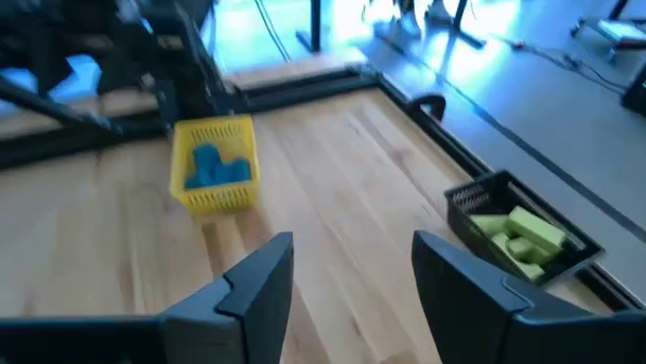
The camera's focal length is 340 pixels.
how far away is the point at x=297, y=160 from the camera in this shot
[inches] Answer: 22.2 inches
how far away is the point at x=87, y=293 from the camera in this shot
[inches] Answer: 15.4 inches
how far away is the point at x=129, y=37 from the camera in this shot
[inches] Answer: 13.4 inches
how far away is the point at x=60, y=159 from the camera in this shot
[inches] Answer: 21.7 inches
